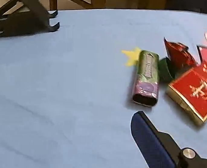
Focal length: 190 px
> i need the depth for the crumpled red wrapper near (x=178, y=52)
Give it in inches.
9.1in
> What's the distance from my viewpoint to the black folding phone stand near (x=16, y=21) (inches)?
11.1in
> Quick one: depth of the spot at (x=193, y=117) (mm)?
203mm
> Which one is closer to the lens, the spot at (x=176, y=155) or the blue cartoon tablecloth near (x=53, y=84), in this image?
the spot at (x=176, y=155)
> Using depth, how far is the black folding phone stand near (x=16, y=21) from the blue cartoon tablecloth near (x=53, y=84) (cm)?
15.4cm
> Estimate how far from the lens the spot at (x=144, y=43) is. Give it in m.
0.295m
